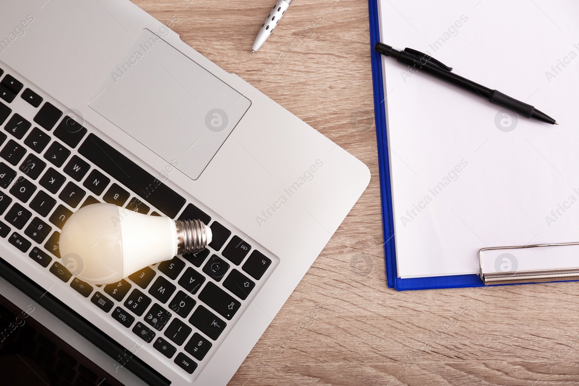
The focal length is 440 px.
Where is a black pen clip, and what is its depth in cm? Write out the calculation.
Pixel: (428, 58)
Opposite edges: (405, 48), (451, 70)
Apparent span = √((451 - 405)² + (70 - 48)²) = 51 px
True span ≈ 4.4 cm
Distance from the camera = focal length · true span / apparent span = 440 · 4.4 / 51 = 38.0 cm
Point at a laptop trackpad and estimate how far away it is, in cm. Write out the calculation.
Pixel: (169, 104)
Opposite edges: (114, 67), (224, 139)
Apparent span = √((224 - 114)² + (139 - 67)²) = 131 px
True span ≈ 10.5 cm
Distance from the camera = focal length · true span / apparent span = 440 · 10.5 / 131 = 35.3 cm
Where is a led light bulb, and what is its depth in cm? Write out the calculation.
Pixel: (124, 242)
Opposite edges: (60, 247), (211, 234)
Apparent span = √((211 - 60)² + (247 - 234)²) = 152 px
True span ≈ 10.0 cm
Distance from the camera = focal length · true span / apparent span = 440 · 10.0 / 152 = 28.9 cm
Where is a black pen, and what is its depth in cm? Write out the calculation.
Pixel: (461, 81)
Opposite edges: (376, 43), (556, 123)
Apparent span = √((556 - 376)² + (123 - 43)²) = 197 px
True span ≈ 16.6 cm
Distance from the camera = focal length · true span / apparent span = 440 · 16.6 / 197 = 37.1 cm
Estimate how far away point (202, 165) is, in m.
0.347
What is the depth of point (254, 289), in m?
0.338
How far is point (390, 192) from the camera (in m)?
0.365
